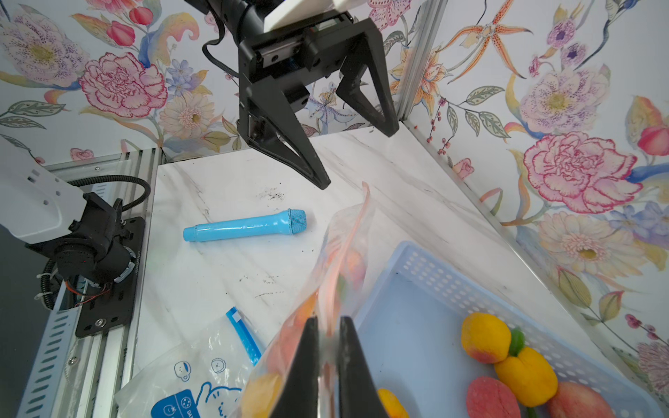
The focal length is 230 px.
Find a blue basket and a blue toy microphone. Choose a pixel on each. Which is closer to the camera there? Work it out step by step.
Blue basket: at (419, 303), depth ~ 40.9 cm
Blue toy microphone: at (286, 222), depth ~ 45.3 cm
Depths: 40.9 < 45.3
Closer: blue basket
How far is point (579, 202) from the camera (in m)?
0.408
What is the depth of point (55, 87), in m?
0.465
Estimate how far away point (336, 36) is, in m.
0.167
